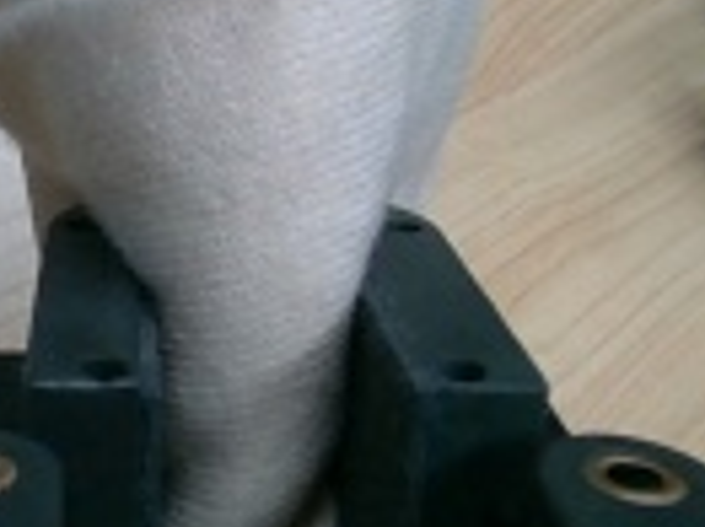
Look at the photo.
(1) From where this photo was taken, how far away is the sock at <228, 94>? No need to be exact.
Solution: Approximately 8 cm
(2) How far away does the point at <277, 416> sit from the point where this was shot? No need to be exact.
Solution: Approximately 9 cm
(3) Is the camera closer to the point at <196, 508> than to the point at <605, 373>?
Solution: Yes
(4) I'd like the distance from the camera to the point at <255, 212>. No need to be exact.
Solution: Approximately 8 cm
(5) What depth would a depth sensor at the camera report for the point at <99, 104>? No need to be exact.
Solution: Approximately 8 cm
